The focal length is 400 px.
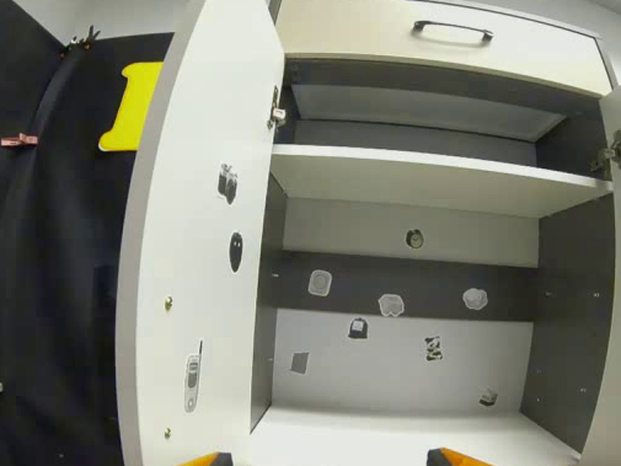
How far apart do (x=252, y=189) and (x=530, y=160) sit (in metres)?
0.54

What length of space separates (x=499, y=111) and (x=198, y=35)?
0.49 meters

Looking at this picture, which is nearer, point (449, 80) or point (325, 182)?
point (449, 80)

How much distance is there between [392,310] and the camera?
0.63 metres

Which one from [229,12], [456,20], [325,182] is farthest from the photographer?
[325,182]

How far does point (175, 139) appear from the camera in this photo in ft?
0.68

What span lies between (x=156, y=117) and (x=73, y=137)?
0.79 metres

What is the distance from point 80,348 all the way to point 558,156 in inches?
38.55

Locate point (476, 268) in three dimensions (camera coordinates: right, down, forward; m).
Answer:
(0.286, 0.065, 0.632)

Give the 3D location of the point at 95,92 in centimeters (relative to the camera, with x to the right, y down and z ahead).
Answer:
(-53.6, -41.2, 82.5)

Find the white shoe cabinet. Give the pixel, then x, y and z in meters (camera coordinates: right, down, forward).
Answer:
[403,194], at (0.142, -0.068, 0.590)

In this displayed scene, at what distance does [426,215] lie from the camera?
2.166 ft

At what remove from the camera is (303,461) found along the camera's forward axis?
39.6 cm

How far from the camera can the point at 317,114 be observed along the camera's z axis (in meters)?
0.65

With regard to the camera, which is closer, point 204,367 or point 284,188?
point 204,367

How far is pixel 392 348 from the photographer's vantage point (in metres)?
0.62

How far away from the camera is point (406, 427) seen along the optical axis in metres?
0.51

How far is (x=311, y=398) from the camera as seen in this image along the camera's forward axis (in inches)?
24.14

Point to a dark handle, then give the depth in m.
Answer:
[422, 25], 0.412 m
